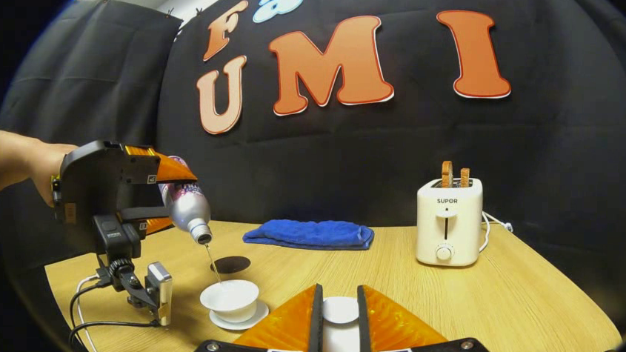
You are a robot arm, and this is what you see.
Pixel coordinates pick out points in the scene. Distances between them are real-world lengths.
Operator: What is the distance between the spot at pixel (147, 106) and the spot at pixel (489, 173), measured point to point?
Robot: Measured in 3D, the distance from the spot at pixel (147, 106) to the spot at pixel (489, 173) is 146.8 centimeters.
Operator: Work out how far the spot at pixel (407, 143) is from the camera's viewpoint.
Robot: Looking through the camera, the spot at pixel (407, 143) is about 54.8 centimeters away.
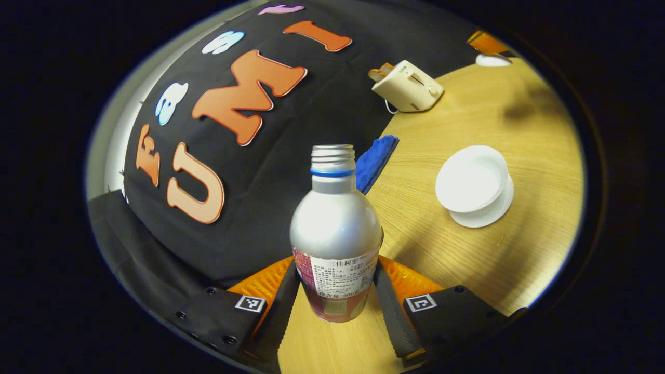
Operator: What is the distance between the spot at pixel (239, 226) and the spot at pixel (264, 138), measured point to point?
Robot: Measured in 3D, the distance from the spot at pixel (239, 226) to the spot at pixel (264, 138) is 36.4 centimeters.
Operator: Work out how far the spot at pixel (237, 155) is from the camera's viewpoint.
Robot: Looking through the camera, the spot at pixel (237, 155) is about 45.9 centimeters away.
